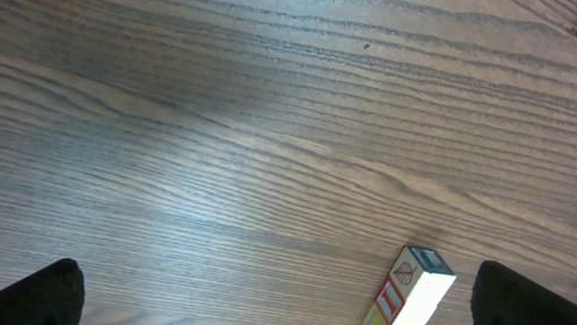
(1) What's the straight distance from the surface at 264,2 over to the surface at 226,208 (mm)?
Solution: 128 mm
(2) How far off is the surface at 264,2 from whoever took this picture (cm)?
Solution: 18.8 cm
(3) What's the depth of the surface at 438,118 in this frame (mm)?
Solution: 248 mm
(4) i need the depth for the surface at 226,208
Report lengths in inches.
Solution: 9.6 in
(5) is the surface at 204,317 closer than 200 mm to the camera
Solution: no
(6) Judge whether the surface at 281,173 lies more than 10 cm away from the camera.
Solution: yes
